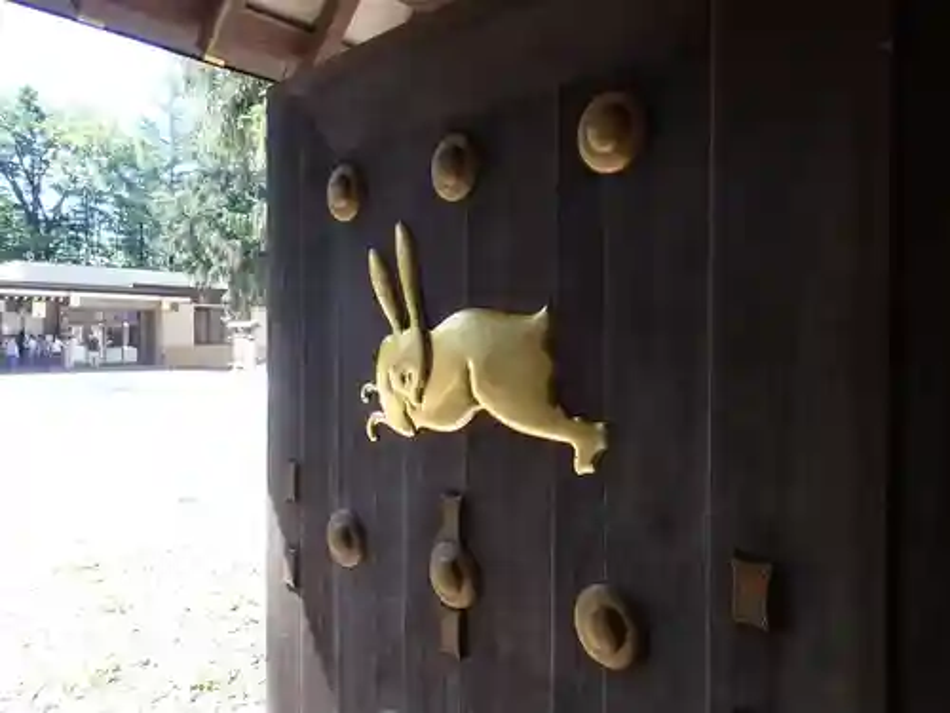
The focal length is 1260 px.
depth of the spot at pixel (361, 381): 6.7 feet
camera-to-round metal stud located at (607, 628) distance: 5.4 feet
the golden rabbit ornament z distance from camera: 5.9 feet
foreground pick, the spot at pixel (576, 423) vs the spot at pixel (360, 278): the spot at pixel (576, 423)
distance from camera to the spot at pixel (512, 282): 5.9 feet
